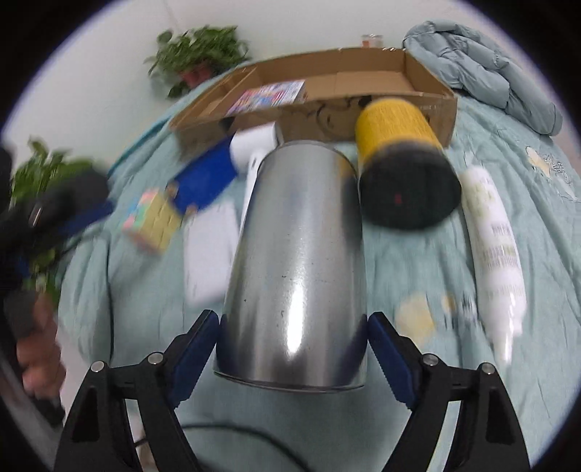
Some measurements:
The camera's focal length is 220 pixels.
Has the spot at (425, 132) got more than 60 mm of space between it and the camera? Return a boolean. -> true
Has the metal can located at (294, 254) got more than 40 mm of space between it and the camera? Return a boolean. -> true
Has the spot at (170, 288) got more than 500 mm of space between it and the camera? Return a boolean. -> false
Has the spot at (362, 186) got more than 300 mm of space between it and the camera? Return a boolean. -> false
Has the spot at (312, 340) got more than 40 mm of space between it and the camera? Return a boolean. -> true
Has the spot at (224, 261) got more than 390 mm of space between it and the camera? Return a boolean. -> false
